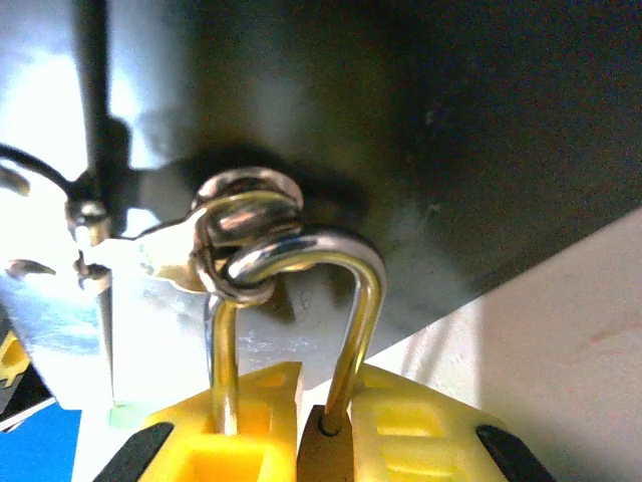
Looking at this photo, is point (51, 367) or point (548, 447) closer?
point (548, 447)

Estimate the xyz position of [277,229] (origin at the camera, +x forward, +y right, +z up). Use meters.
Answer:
(0.055, -0.006, 0.001)

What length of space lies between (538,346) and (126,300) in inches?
3.24

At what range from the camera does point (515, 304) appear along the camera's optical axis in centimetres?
7.8

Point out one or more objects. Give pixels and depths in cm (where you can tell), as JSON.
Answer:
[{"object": "hasp ring", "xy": [246, 196]}, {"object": "painted box", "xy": [431, 131], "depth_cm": 4.5}]

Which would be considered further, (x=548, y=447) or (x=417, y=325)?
(x=417, y=325)

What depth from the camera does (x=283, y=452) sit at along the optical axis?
60 millimetres

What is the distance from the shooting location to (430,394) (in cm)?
7.4

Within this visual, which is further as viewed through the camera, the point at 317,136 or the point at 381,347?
the point at 381,347

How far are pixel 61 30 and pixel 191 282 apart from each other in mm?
37

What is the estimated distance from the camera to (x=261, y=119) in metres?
0.042

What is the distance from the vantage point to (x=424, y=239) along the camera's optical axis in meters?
0.065

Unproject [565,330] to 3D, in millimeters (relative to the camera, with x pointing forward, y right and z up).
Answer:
(68, 43, -16)

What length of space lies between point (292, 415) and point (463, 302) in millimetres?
45

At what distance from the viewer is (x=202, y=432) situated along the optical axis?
64mm

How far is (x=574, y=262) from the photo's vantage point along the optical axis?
0.068m

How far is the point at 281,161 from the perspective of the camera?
0.157 ft

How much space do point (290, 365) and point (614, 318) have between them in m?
0.061
